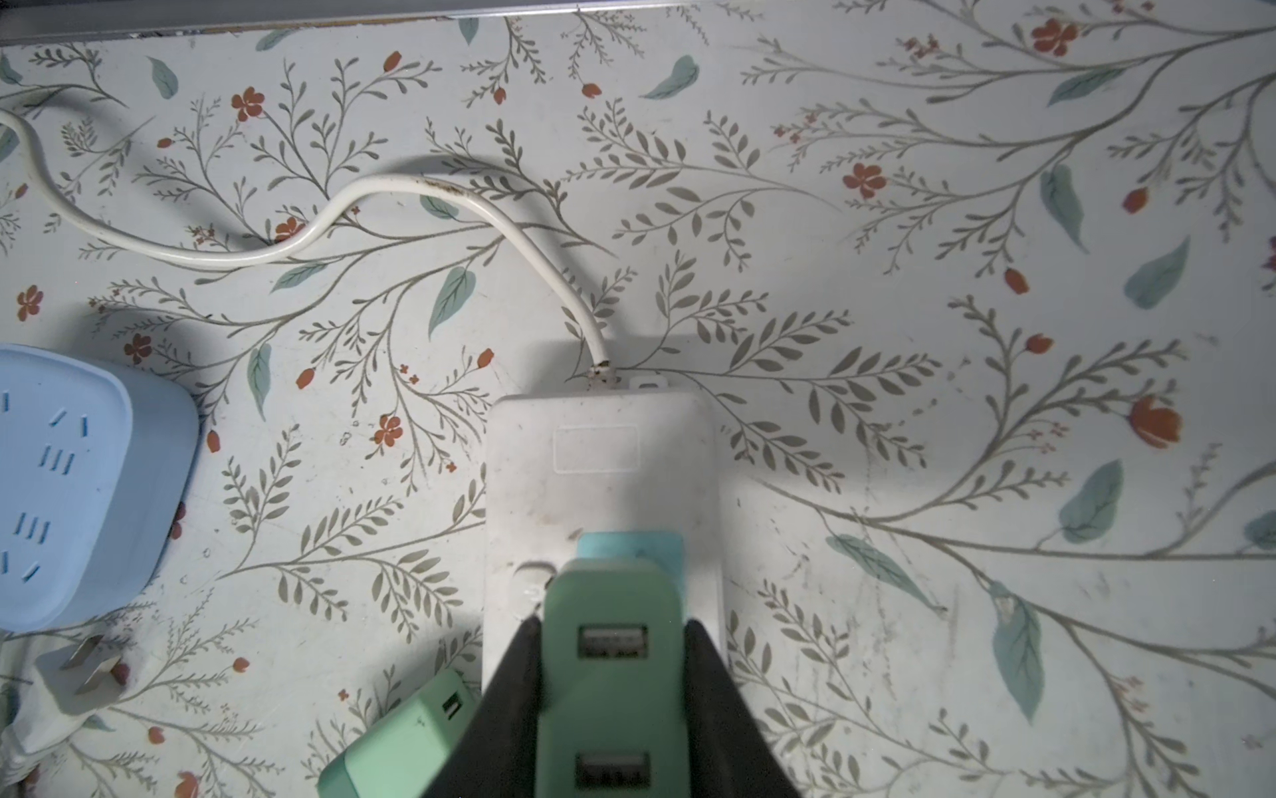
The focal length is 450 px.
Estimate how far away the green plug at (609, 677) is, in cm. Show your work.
True size ≈ 2.5 cm
Endpoints: (542, 677), (682, 677)
Apparent size = 682 - 542 = 140 px
Distance = focal length * true size / apparent size = 450 * 2.5 / 140 = 8.0 cm
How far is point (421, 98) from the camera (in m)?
0.22
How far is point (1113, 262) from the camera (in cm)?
16.5
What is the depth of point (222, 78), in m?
0.23
